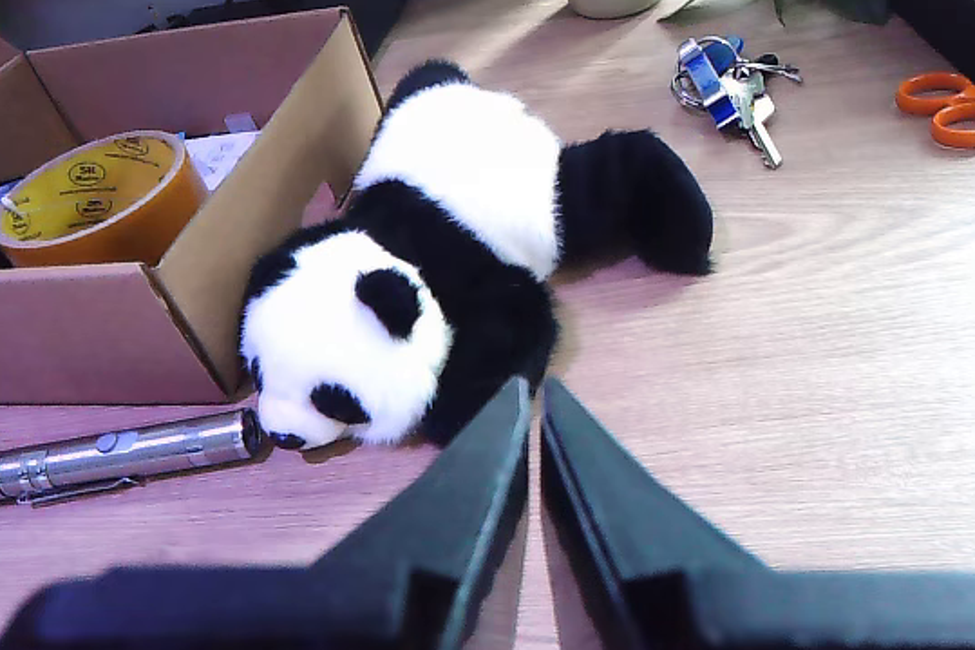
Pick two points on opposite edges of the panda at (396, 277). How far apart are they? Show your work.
True size ~ 16.7 cm
Edges: (249, 374), (622, 130)
Size in the image = sqrt((622 - 249)**2 + (374 - 130)**2) = 446 px
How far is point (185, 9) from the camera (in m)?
0.64
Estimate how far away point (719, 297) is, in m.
0.30
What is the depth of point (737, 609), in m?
0.05
